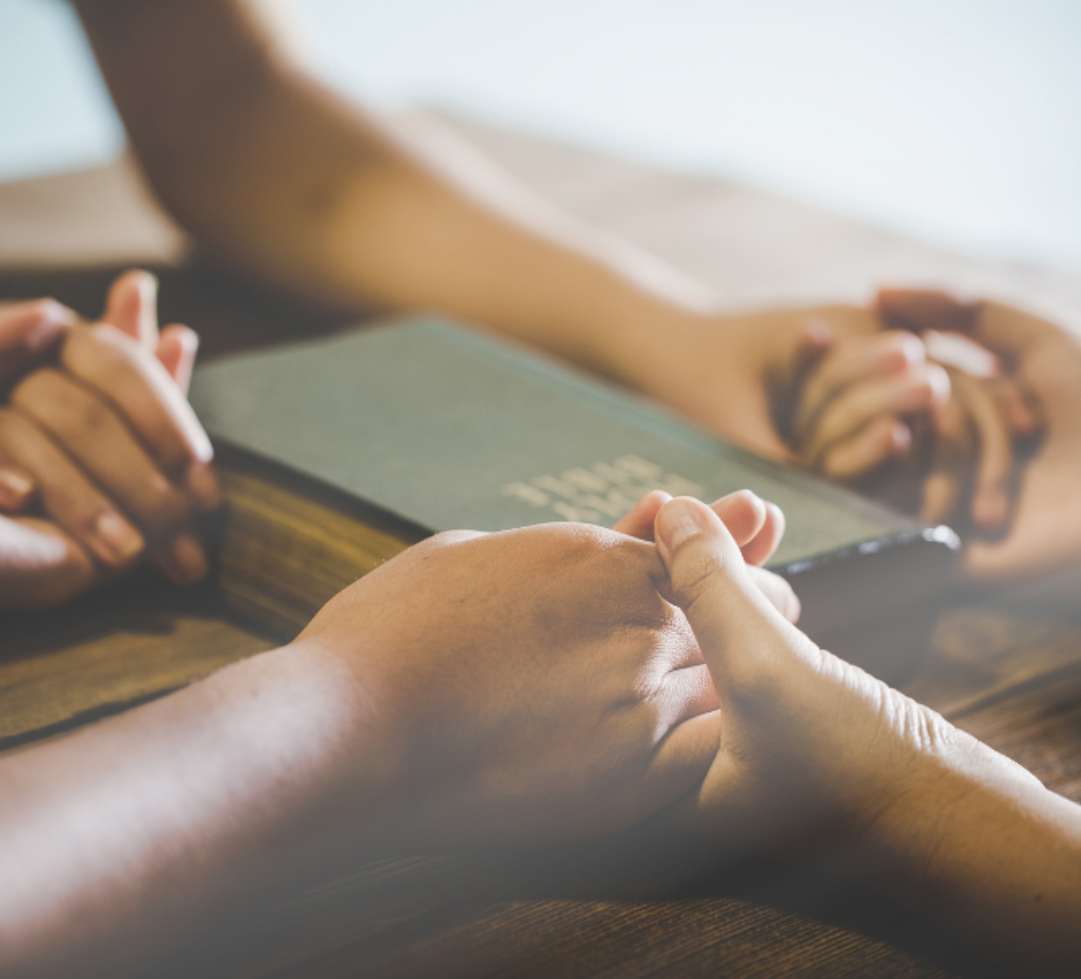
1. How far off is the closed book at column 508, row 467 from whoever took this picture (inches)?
I'd say 16.9 in.
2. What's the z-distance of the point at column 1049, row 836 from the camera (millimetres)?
Looks like 312 mm.
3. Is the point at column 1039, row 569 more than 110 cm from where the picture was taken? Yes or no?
no
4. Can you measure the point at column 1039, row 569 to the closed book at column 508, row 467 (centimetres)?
It comes to 19.2 cm.
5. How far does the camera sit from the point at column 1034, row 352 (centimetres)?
The camera is 55.5 cm from the point at column 1034, row 352.
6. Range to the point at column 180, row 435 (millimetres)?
It's 433 mm away.
